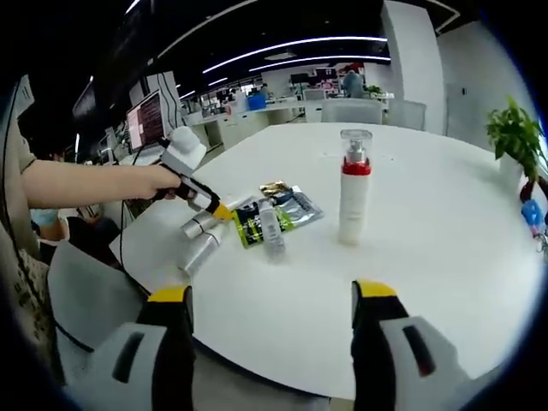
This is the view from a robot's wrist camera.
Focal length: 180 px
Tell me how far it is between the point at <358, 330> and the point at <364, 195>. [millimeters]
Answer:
175 mm.
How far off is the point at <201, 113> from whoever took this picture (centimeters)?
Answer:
331.1 cm.
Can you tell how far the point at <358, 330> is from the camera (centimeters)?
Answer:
6.9 cm.
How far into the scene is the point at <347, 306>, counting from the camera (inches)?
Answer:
7.1 in.
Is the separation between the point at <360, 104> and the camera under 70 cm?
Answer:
No.
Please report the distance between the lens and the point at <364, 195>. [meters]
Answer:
0.208 m.
